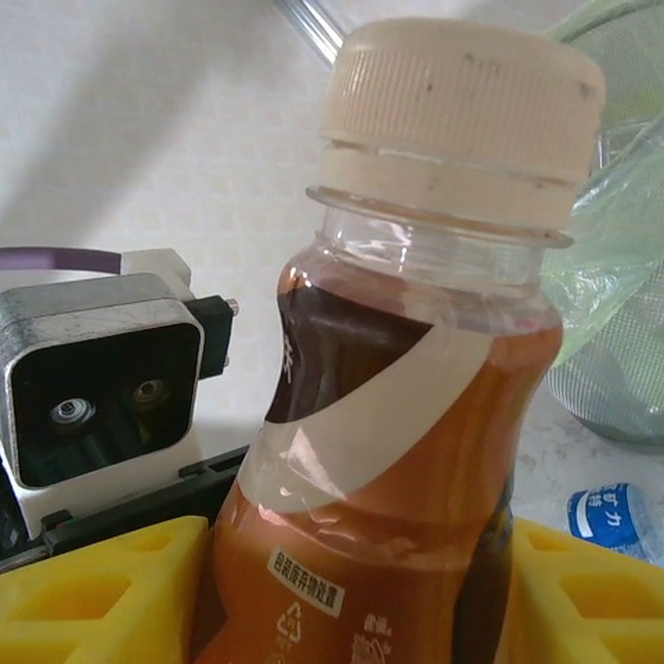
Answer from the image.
L/R of the cream cap at (459, 121) w.r.t. gripper:
Right
wrist cam up-down from the gripper's centerline to the cream cap at (459, 121):
68 mm up
the blue Pepsi label at (601, 515) lateral offset from jaws:
192 mm to the right
